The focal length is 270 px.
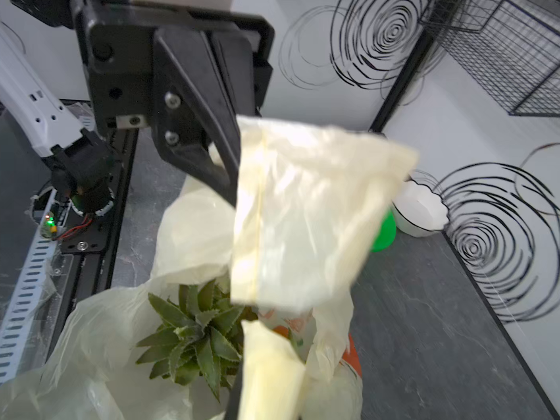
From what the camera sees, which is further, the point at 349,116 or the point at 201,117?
the point at 349,116

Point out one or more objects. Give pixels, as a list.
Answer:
- pineapple (191, 339)

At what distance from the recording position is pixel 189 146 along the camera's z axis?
0.144 metres

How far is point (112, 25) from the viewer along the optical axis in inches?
3.89

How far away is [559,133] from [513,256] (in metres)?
0.223

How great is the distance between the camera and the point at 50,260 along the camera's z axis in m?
0.413

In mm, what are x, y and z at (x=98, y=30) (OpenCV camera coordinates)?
(-71, -66, 98)

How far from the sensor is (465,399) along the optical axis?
458 millimetres

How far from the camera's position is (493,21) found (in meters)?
0.548

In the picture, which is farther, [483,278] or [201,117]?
[483,278]

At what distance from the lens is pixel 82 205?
43.9 cm

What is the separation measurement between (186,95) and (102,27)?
0.125ft

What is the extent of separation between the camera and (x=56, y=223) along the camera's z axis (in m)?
0.439

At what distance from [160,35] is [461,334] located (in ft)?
2.075

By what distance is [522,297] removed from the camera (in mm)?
557

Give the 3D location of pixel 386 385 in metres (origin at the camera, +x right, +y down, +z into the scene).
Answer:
(0.167, 0.258, 0.440)

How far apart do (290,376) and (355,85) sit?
828 millimetres

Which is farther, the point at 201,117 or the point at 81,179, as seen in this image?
the point at 81,179
